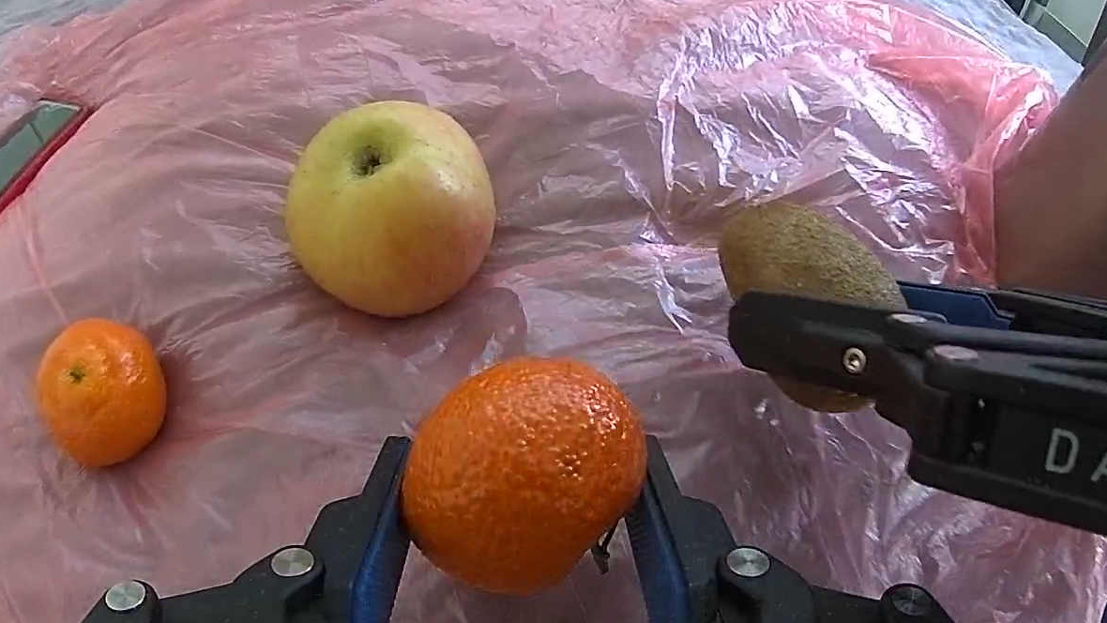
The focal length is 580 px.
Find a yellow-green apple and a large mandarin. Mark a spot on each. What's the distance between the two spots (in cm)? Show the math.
Yellow-green apple: at (390, 210), depth ≈ 15.6 cm
Large mandarin: at (524, 472), depth ≈ 8.8 cm
Difference across the image ≈ 6.3 cm
Depth difference = 15.6 − 8.8 = 6.8 cm
Distance = √(difference across the image² + depth difference²) = √(6.3² + 6.8²) = 9.3 cm
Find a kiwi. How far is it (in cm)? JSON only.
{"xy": [804, 271], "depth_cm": 12.9}
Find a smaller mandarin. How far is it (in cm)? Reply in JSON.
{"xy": [100, 390], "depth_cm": 13.3}
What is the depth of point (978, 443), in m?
0.061
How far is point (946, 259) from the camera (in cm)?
20.0
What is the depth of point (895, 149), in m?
0.220
